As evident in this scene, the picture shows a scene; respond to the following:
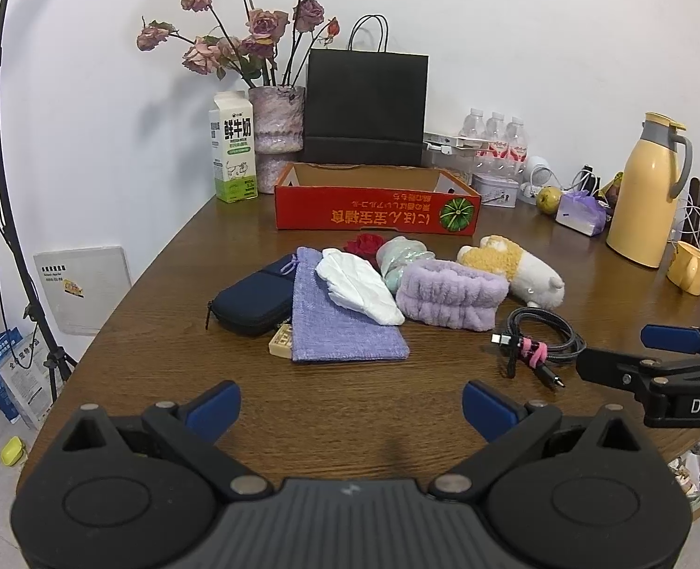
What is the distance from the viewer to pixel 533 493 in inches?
1.96

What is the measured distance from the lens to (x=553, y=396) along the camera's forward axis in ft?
0.811

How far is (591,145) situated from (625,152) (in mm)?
173

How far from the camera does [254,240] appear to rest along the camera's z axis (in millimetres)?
505

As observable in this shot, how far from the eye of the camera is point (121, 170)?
0.769 m

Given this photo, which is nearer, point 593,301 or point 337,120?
point 593,301

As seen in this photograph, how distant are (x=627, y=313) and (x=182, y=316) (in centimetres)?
55.6

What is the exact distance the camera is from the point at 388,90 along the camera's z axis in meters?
0.649

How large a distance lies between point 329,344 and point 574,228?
0.669 m

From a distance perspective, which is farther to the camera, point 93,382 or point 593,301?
point 593,301

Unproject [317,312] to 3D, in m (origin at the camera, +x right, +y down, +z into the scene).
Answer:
(-0.030, 0.025, 0.318)

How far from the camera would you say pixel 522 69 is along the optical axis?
2.348ft

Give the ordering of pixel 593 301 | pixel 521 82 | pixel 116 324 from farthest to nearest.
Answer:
1. pixel 521 82
2. pixel 593 301
3. pixel 116 324

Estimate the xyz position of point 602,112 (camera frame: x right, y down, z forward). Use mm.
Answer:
(766, -534, 763)

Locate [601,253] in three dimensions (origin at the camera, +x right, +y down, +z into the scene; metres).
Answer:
(0.496, -0.066, 0.558)

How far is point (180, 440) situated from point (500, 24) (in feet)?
3.337

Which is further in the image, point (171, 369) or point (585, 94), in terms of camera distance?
point (585, 94)

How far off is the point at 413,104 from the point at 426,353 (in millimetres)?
575

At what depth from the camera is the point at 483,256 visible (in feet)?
1.174

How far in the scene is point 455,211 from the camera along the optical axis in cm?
53.4

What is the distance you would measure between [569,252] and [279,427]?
22.54 inches

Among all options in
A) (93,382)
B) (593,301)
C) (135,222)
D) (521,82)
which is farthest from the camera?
(135,222)

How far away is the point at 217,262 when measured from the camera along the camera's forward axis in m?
0.437
